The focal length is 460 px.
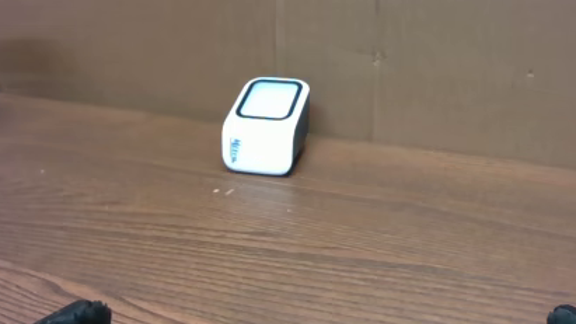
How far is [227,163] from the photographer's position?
1.861 feet

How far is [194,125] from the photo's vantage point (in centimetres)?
72.6

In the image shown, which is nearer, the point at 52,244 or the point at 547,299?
the point at 547,299

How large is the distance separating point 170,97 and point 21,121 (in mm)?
236

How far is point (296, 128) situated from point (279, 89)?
3.04 inches

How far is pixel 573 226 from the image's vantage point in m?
0.436

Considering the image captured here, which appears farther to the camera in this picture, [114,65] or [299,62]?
[114,65]

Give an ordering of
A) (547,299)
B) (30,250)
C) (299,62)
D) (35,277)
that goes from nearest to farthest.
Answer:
(547,299) < (35,277) < (30,250) < (299,62)

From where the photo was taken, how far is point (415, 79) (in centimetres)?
58.8

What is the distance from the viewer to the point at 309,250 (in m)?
0.424

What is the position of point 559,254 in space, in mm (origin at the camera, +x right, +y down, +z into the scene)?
(251, 86, 398)

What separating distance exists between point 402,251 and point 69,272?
29.5 cm

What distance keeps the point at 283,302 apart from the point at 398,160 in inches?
11.52

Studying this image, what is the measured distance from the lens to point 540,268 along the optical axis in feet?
1.252

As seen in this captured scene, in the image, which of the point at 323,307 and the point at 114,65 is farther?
the point at 114,65

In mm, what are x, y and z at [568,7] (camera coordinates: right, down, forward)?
(317, -174, 483)

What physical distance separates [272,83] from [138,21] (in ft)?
0.929

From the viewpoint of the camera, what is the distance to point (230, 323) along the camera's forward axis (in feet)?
1.135

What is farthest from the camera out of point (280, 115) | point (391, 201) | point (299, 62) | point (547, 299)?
point (299, 62)

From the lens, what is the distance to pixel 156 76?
2.532ft

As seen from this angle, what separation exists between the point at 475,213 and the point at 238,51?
411mm

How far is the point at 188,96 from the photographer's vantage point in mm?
759

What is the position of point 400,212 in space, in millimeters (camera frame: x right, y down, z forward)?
(120, 53, 475)
